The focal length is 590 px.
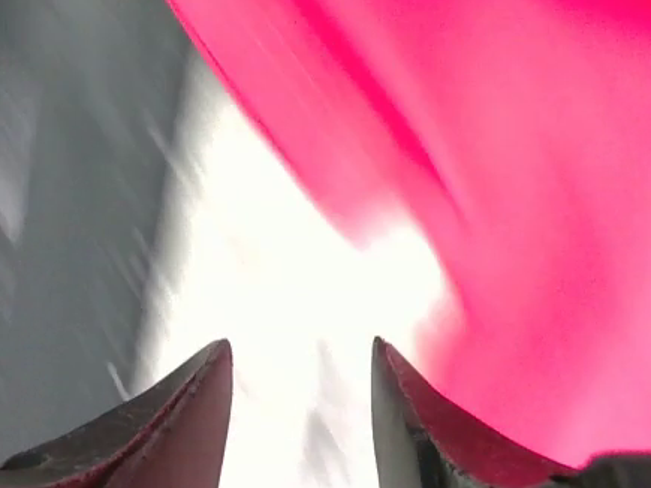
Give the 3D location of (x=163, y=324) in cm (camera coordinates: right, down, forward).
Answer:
(-6.8, 3.4, 24.6)

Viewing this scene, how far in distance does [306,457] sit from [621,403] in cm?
13.1

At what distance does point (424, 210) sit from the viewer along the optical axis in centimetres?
22.1

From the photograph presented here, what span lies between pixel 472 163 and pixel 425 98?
1.13 inches

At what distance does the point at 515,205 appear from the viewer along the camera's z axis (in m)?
0.217

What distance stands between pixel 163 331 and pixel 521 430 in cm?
15.4

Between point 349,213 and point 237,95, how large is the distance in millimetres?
60

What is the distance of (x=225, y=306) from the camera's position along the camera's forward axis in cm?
24.0

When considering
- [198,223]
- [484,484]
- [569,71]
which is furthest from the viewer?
[198,223]

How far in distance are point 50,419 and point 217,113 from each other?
6.28 inches

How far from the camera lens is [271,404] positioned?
248mm

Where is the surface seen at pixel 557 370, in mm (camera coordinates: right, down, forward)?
(91, 50, 229)

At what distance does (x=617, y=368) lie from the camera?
0.226m

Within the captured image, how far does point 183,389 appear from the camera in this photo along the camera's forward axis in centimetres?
10.5

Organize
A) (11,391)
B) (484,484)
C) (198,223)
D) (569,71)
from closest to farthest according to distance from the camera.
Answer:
(484,484), (569,71), (198,223), (11,391)

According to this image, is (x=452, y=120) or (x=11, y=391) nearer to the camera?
(x=452, y=120)

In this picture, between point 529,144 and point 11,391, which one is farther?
point 11,391

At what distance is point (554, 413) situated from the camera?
0.766 feet

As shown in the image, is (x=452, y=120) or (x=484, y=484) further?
(x=452, y=120)

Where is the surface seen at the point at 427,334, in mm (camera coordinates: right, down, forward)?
(40, 36, 233)

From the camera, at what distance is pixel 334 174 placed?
22.2 cm

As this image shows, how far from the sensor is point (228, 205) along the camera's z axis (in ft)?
0.757

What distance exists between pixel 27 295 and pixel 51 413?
0.057 meters
